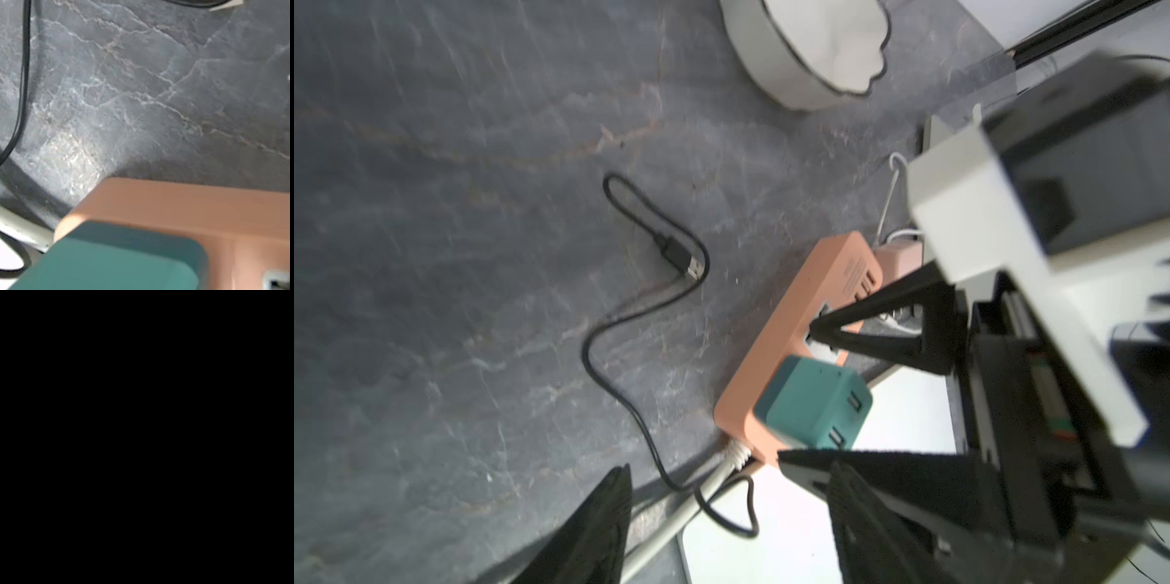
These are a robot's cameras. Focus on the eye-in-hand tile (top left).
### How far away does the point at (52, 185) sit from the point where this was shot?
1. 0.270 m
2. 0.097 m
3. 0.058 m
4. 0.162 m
4

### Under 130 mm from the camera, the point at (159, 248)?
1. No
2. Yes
2

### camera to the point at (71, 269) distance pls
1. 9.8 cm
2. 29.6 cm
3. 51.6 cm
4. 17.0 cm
1

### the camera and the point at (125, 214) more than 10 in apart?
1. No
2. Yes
1

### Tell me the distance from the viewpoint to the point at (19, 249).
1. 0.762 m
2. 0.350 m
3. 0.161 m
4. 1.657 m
3

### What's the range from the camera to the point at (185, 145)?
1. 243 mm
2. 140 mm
2

